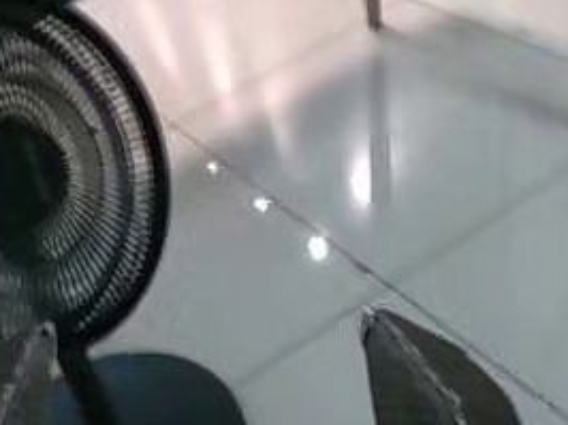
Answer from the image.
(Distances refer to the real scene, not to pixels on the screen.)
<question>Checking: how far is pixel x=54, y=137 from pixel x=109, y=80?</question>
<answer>Just about 2.9 in.</answer>
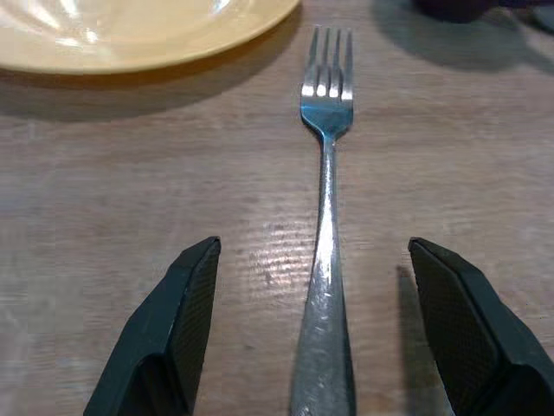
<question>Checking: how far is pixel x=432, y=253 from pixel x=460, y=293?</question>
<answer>Just about 0.7 in.</answer>
